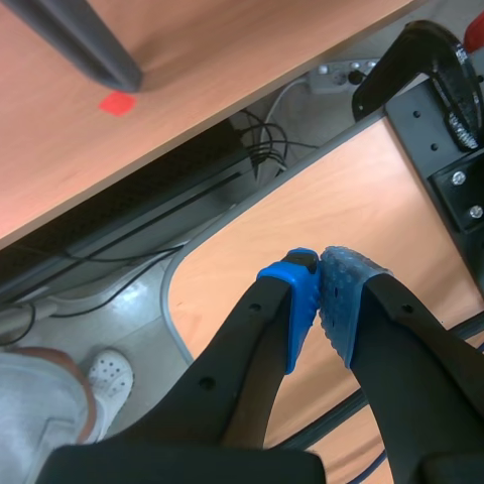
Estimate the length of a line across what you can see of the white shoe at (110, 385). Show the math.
Real span ≈ 19.0 cm
Opposite edges: (110, 349), (110, 422)
Span in pixels = 422 - 349 = 73 px
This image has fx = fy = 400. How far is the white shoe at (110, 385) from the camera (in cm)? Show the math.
Depth = focal length × real span / span in pixels = 400 × 19.0 / 73 = 104.1 cm
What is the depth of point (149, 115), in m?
0.327
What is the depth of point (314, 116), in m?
0.974
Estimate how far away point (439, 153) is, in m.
0.315
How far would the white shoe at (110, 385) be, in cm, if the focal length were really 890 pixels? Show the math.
Depth = focal length × real span / span in pixels = 890 × 19.0 / 73 = 231.6 cm
